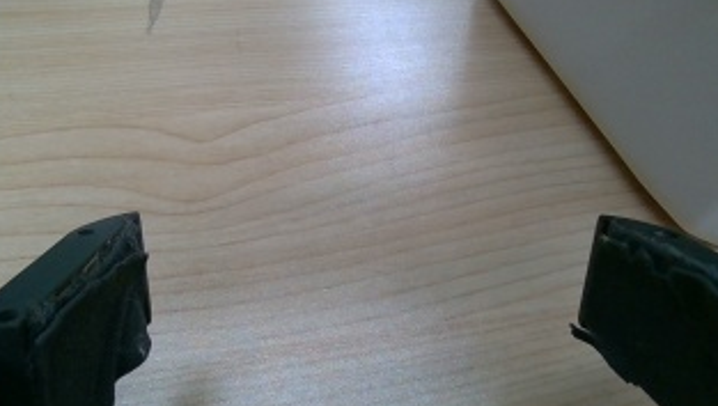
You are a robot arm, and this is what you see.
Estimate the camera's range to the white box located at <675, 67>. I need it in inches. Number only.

5.3

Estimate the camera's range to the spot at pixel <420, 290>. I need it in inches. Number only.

5.0

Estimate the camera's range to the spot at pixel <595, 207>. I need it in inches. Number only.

6.0

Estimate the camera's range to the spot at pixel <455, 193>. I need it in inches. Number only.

5.9

